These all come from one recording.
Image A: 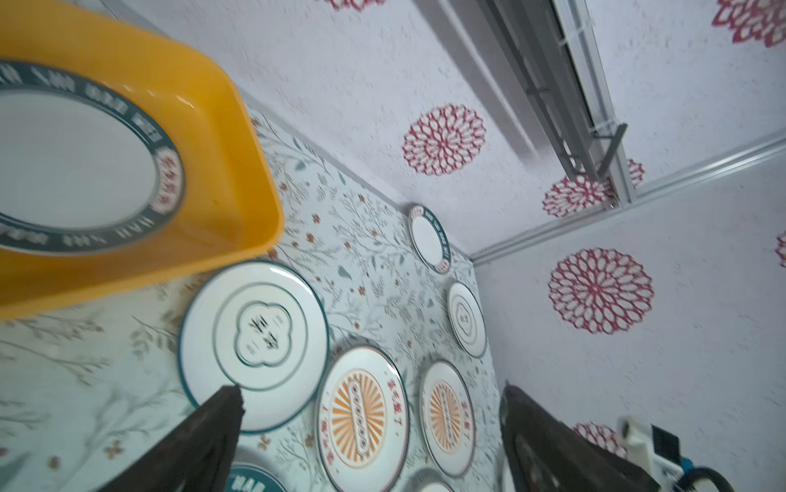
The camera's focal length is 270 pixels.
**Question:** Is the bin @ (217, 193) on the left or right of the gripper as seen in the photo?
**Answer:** left

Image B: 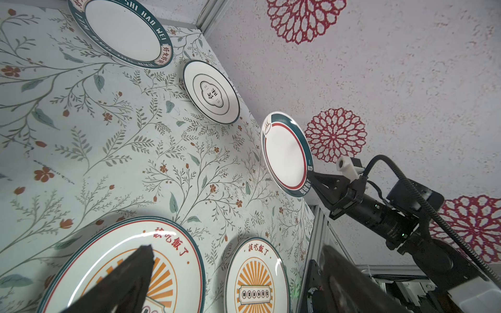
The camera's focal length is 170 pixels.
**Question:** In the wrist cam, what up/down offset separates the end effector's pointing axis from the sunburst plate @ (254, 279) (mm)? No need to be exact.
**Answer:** 274 mm down

